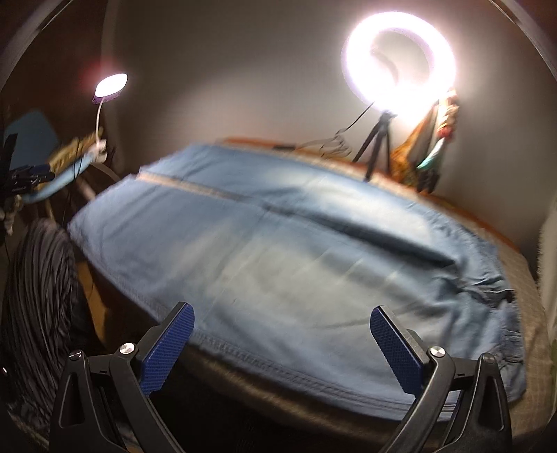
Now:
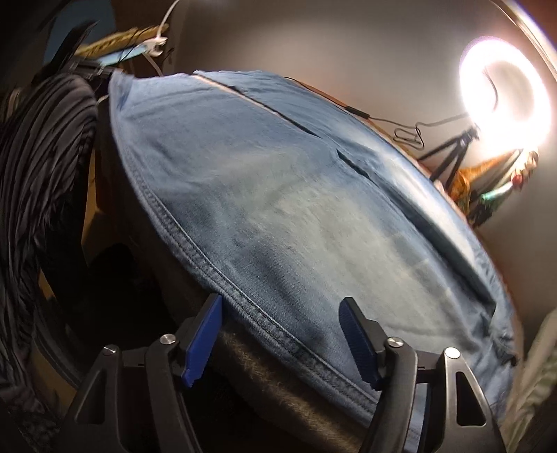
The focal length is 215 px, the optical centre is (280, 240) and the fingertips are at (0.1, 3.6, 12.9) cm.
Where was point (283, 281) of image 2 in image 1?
[234, 322]
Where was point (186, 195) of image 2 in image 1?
[165, 290]
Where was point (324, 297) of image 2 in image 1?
[264, 324]
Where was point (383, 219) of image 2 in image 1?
[309, 247]
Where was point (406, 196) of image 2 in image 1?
[331, 214]
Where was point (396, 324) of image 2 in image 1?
[334, 324]
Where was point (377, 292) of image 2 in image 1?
[311, 305]
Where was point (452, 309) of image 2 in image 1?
[399, 289]
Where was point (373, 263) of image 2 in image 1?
[304, 285]
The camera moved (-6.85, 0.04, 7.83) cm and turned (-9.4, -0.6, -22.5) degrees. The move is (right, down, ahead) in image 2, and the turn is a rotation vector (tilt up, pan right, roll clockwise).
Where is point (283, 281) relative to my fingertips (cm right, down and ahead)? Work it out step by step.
Same point in image 1: (234, 322)
Lens distortion: too large to triangulate
Depth ≈ 14.0 cm
Right of the camera = (x - centre x) × depth / focal length = (283 - 280) × 14.0 / 215 = 0.2 cm
Down from the camera = (y - centre y) × depth / focal length = (281 - 240) × 14.0 / 215 = 2.7 cm
Offset = (right, down, depth) - fingertips = (0.2, 2.7, 14.0) - (0.1, 3.6, 12.9) = (0.1, -0.9, 1.1) cm
Between the fingers? maybe
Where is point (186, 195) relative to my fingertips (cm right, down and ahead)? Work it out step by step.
Same point in image 1: (165, 290)
Lens distortion: too large to triangulate
Depth ≈ 15.5 cm
Right of the camera ≈ -7.4 cm
Down from the camera ≈ -3.6 cm
Offset = (right, down, depth) - fingertips = (-7.4, -3.6, 15.5) - (0.1, 3.6, 12.9) = (-7.5, -7.2, 2.6) cm
Between the fingers? no
